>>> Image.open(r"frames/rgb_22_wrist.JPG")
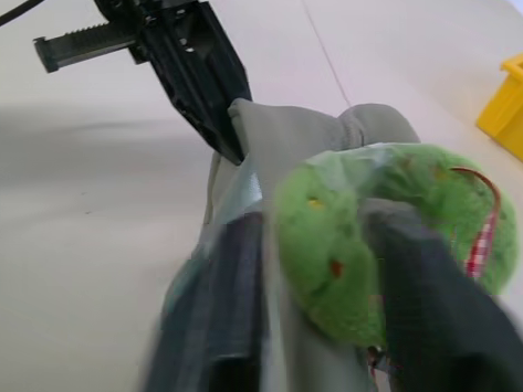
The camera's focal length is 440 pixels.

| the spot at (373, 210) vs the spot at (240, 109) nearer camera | spot at (373, 210) |
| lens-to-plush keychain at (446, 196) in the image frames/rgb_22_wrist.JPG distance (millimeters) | 120 |
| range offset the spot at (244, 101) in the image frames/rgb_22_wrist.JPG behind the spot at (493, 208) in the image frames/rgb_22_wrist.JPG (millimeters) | 57 |
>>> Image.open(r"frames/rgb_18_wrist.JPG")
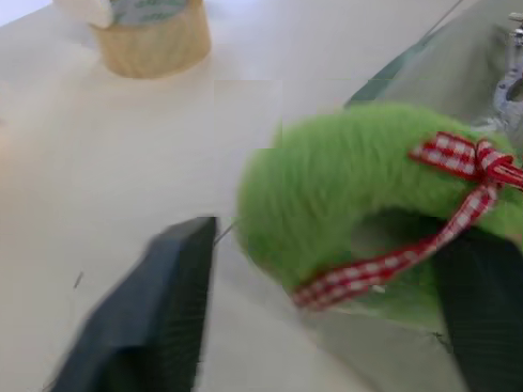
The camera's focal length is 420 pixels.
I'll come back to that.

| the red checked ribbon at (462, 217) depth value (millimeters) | 81 |
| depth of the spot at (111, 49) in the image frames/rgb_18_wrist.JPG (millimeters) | 372 |
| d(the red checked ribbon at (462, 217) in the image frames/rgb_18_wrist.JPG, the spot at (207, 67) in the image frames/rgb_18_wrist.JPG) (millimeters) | 344 |
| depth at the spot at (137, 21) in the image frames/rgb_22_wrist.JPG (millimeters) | 187 |
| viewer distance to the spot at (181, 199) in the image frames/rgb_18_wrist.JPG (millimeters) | 282 |
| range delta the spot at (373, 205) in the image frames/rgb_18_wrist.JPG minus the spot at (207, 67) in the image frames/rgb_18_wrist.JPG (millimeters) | -302 |
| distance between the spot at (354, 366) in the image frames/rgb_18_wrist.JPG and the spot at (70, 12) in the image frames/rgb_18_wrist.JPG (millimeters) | 359 |
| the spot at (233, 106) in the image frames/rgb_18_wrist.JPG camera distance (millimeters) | 347 |
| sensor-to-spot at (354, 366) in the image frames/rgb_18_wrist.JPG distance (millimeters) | 198 |
